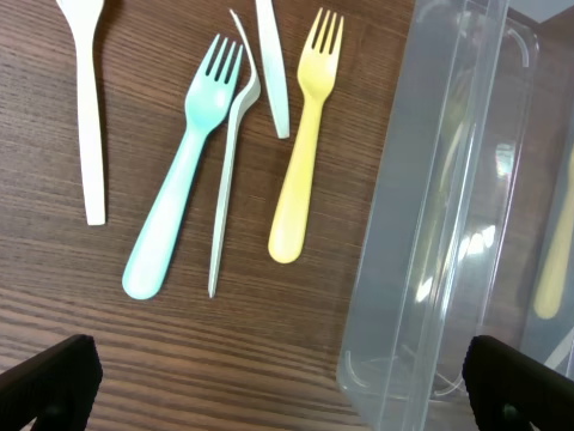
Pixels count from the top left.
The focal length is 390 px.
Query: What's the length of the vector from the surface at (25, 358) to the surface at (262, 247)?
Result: 14.5 centimetres.
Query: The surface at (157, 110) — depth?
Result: 22.8 centimetres.
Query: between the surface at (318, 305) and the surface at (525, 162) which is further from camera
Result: The surface at (525, 162).
